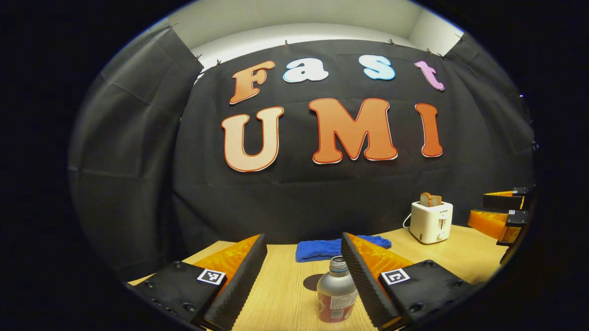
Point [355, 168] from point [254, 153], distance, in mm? 409 mm.
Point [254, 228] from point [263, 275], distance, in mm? 269 mm.
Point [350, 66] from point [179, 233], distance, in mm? 1354 mm.
